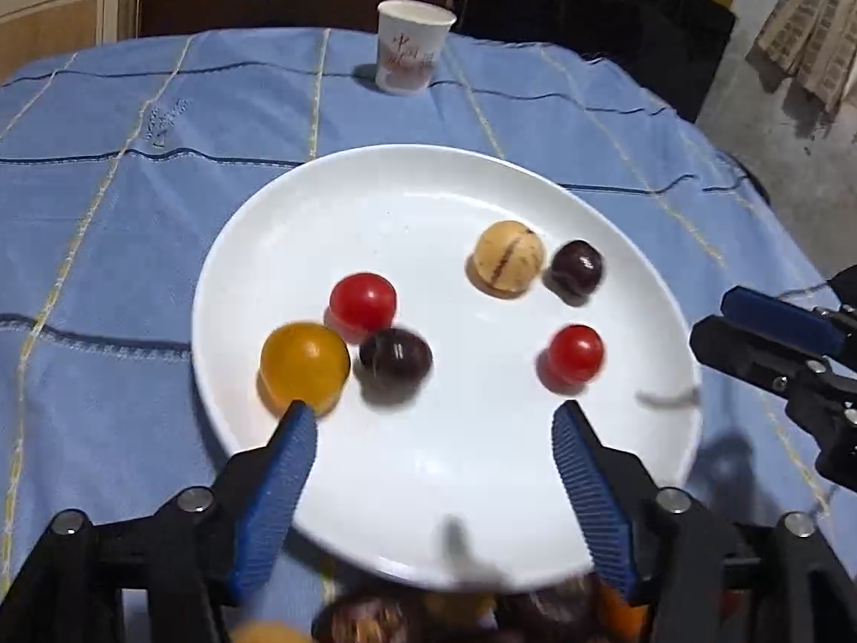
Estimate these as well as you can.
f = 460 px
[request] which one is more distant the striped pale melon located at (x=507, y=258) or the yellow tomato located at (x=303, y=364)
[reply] the striped pale melon
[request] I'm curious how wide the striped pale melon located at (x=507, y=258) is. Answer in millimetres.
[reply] approx. 38 millimetres
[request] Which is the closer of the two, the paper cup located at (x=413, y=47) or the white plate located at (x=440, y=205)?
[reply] the white plate
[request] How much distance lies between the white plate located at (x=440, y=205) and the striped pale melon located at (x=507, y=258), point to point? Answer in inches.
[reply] approx. 2.7 inches
